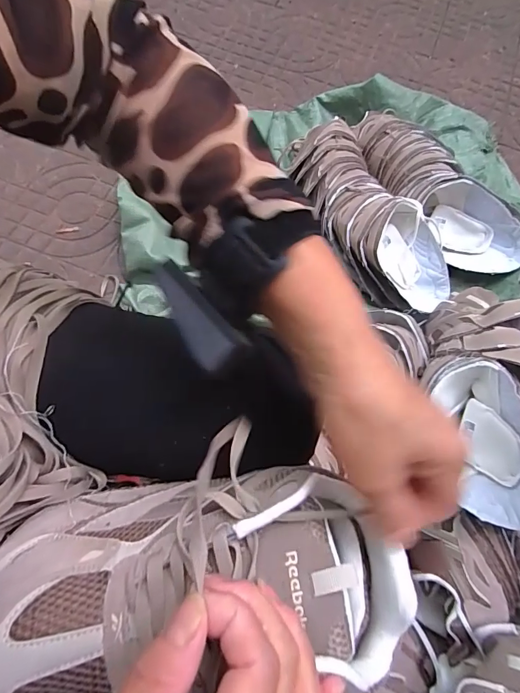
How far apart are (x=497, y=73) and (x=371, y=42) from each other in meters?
0.371

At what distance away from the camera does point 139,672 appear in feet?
0.581

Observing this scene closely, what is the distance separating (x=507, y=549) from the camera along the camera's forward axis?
0.505 metres

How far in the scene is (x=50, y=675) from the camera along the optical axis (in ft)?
0.752

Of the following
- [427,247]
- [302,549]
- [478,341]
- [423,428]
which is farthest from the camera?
[427,247]

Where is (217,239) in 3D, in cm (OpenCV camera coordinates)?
(-1.9, -5.5, 19.1)

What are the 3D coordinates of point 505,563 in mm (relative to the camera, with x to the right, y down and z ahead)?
(304, 258, 495)

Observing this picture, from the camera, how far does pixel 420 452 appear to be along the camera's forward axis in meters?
0.195

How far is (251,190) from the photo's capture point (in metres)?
0.182

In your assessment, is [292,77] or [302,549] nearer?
[302,549]

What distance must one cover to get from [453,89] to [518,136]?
220 mm

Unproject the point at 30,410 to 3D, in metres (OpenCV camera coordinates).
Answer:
(-0.154, 0.039, 0.300)

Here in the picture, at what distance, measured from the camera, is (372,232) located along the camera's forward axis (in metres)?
0.678

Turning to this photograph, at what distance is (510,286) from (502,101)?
62.2 cm

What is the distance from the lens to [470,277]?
0.752 m

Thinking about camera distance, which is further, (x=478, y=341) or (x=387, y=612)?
(x=478, y=341)

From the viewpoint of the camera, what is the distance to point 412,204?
2.293 feet

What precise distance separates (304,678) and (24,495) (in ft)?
0.671

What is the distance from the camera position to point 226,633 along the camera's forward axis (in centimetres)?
18.8

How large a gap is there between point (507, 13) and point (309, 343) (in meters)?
1.481

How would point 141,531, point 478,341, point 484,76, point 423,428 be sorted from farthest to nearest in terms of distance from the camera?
point 484,76 > point 478,341 > point 141,531 > point 423,428

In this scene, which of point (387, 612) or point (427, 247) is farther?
point (427, 247)

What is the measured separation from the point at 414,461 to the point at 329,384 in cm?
5.8
